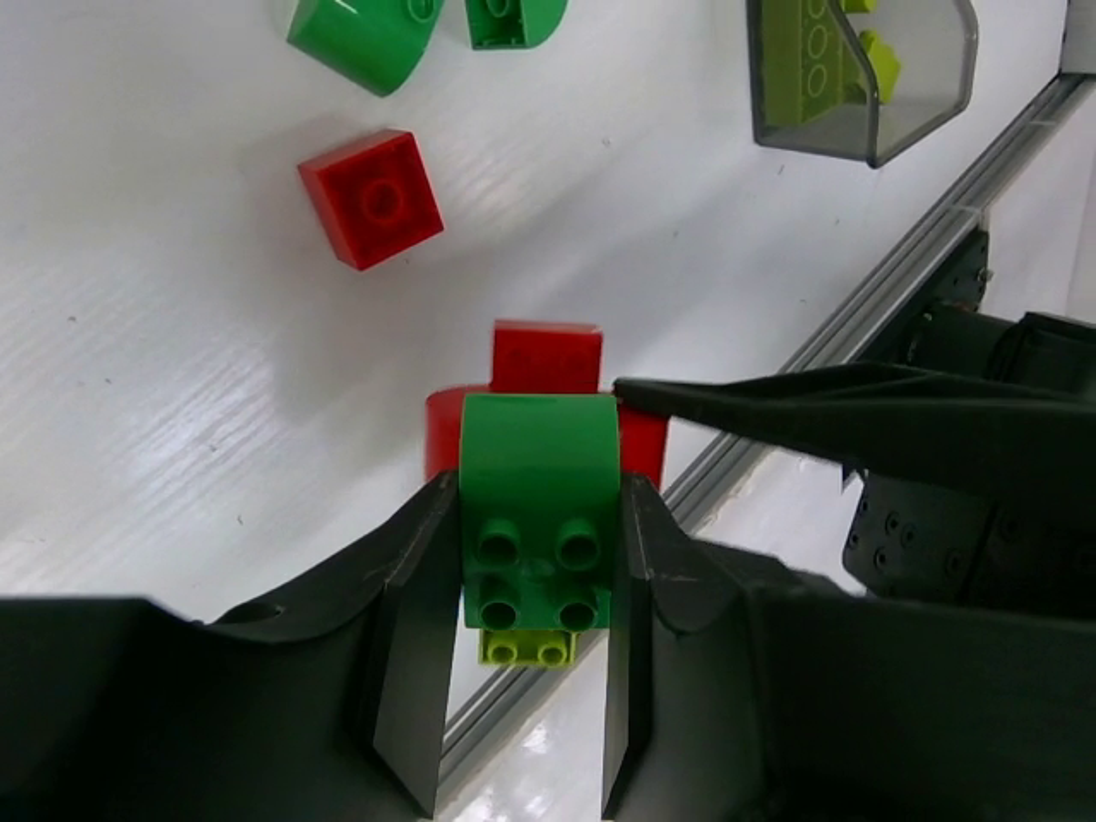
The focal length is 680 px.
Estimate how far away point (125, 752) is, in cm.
3.1
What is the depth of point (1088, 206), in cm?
63.4
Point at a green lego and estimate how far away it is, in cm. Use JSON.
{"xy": [370, 41], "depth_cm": 18.9}
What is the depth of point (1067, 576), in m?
0.125
